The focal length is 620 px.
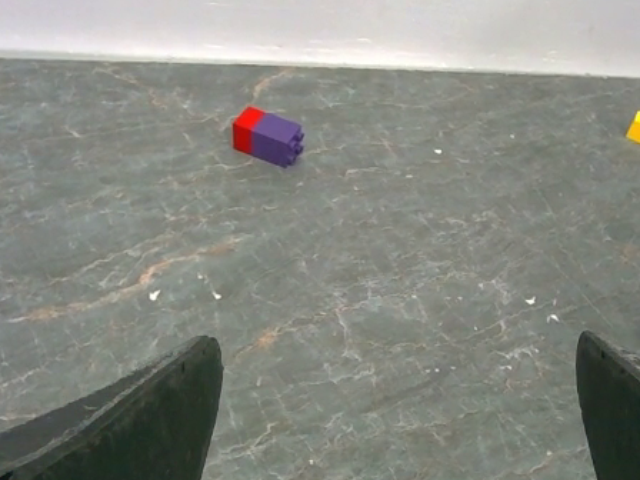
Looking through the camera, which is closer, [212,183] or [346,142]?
[212,183]

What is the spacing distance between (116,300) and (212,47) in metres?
0.351

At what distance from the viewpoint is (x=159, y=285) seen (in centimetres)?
51.1

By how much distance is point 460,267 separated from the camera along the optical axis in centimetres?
54.3

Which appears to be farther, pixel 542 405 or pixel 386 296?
pixel 386 296

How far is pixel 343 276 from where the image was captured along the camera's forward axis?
1.736ft

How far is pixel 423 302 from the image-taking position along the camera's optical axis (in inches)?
20.30

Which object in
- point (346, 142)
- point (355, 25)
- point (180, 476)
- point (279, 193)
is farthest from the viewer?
point (355, 25)

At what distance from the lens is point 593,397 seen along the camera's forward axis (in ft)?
0.416

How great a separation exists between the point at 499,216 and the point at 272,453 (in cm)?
31.8

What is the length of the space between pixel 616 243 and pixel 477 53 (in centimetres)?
32.4

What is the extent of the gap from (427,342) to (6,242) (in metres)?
0.347

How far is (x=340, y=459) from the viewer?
1.380 feet

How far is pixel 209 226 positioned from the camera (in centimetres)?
55.5

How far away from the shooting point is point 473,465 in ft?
1.382

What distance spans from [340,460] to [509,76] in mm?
542

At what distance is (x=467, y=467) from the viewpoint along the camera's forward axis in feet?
1.377

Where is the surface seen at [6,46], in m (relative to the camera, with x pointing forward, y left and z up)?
(0.723, 0.333, 0.207)

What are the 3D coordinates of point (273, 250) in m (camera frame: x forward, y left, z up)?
(0.542, 0.038, -0.010)

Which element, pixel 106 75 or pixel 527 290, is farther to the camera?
pixel 106 75

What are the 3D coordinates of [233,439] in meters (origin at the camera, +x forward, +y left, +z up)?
(0.427, 0.058, -0.137)

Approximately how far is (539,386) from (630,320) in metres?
0.122

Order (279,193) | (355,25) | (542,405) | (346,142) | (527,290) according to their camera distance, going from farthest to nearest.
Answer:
(355,25) > (346,142) > (279,193) > (527,290) > (542,405)
